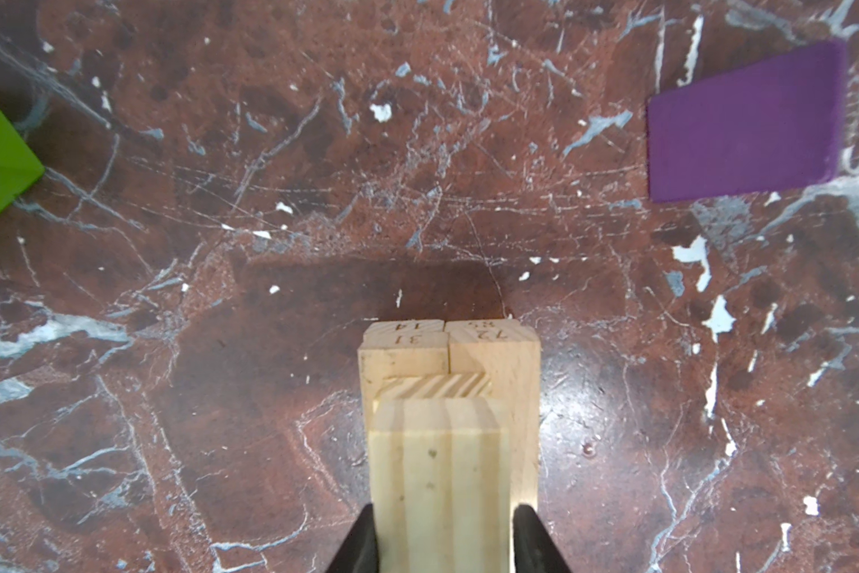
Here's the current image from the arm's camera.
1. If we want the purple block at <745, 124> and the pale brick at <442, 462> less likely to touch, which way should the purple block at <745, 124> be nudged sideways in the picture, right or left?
Right
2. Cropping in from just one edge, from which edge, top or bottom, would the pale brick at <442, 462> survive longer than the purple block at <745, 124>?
Top
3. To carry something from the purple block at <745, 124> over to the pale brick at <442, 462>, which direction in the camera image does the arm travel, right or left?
Left
